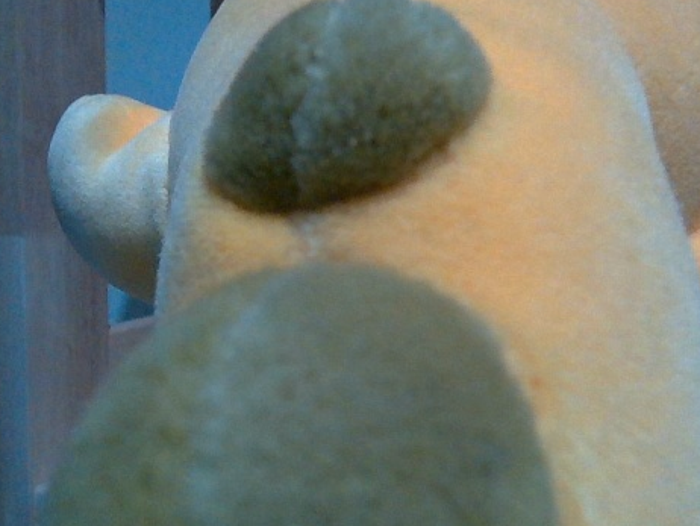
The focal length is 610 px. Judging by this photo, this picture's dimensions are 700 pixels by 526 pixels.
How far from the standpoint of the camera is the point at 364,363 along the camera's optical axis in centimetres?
5.9

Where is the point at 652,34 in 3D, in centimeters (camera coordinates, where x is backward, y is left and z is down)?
(-9.6, -4.9, -3.7)

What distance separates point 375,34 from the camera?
0.065 m

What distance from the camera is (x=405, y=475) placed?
5.5 centimetres

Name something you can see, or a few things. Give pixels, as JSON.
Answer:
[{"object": "wooden shelf post", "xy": [15, 214]}]

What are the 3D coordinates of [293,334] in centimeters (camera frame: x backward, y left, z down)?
(-6.1, 0.6, 0.7)

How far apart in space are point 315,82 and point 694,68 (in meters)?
0.072

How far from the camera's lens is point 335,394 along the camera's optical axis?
0.188 feet

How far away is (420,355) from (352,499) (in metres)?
0.015

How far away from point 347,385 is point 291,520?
13 mm

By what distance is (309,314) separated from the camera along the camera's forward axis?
62mm

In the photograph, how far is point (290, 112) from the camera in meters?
0.065

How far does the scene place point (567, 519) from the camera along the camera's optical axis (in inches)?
2.22

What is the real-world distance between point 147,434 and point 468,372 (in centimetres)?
3.3

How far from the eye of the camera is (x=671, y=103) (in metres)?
0.096
